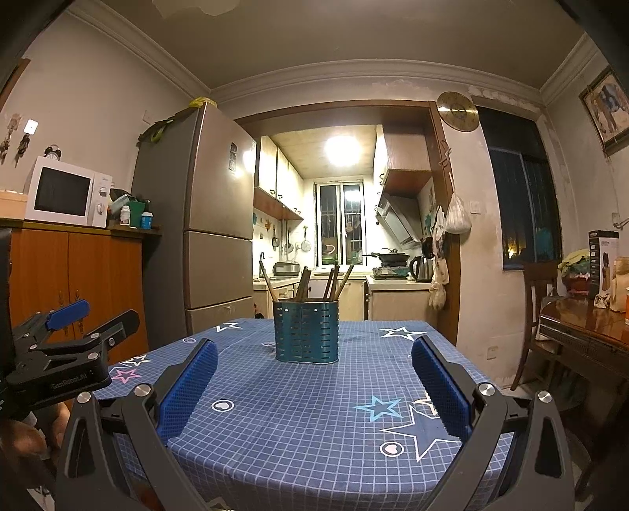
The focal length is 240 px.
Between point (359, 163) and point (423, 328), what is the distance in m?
2.86

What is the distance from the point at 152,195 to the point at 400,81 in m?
1.88

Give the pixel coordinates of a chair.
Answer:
(539,291)

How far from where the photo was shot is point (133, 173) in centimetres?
112.8

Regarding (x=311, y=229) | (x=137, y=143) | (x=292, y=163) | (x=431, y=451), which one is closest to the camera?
(x=431, y=451)

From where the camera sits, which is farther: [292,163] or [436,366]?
[292,163]

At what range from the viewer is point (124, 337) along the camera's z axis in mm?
125

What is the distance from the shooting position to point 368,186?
3582 mm

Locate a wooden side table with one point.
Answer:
(585, 326)

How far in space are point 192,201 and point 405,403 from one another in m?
1.06

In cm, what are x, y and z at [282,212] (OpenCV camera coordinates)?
(-41.4, -73.0, 311.2)

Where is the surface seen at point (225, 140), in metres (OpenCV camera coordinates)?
(-0.481, -0.693, 1.123)

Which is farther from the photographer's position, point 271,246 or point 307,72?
point 271,246

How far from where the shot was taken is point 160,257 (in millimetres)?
1005

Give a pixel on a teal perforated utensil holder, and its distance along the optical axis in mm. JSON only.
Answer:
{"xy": [306, 330], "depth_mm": 506}

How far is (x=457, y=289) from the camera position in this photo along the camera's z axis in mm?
1335

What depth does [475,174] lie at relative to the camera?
50.56 inches

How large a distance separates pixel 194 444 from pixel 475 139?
6.654 ft

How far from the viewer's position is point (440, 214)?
1432 millimetres

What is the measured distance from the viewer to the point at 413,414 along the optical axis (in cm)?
27.6
